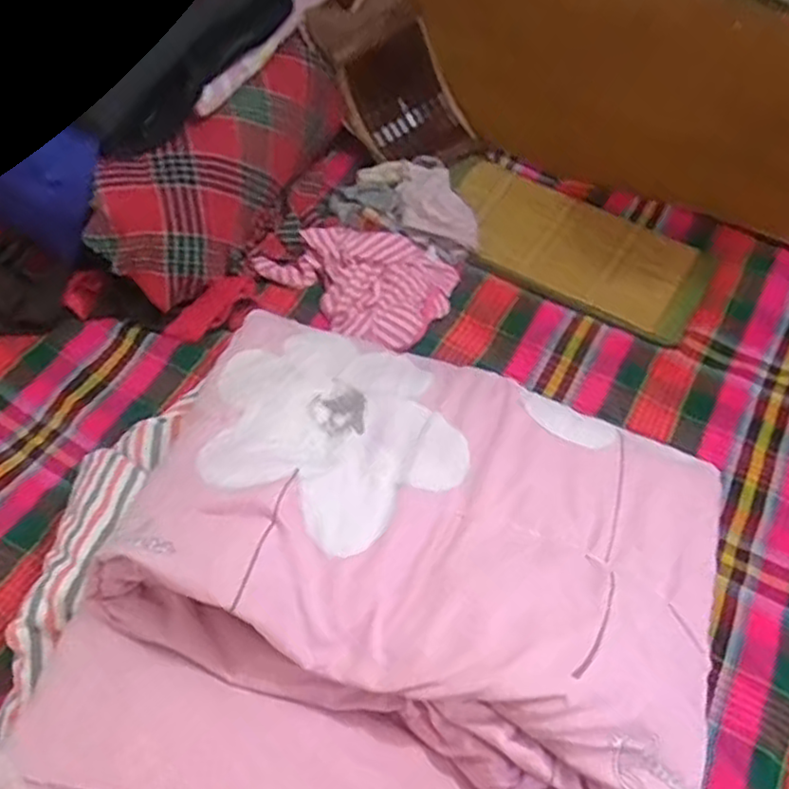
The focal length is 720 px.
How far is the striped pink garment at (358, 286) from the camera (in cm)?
111.7
